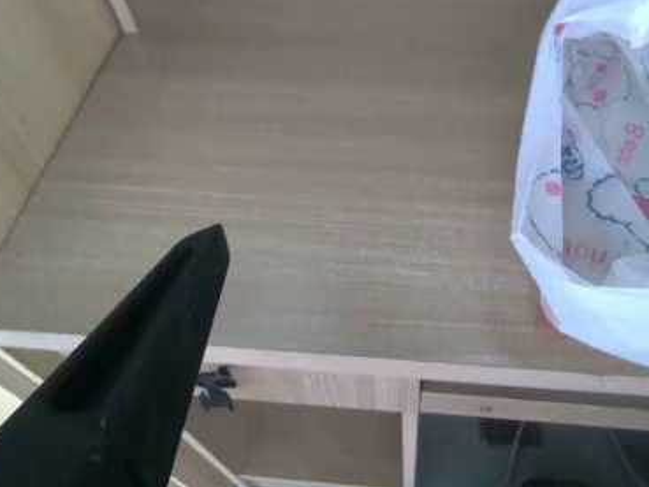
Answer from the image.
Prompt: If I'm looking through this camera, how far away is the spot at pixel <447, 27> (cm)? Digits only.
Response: 55.6

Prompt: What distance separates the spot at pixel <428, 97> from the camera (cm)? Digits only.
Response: 50.1

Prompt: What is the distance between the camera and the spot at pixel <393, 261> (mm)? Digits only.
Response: 405

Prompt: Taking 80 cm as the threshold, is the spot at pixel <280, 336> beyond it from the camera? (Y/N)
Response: N.

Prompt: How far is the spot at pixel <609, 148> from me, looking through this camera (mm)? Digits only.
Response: 437

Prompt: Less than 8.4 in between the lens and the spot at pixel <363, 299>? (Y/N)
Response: N.

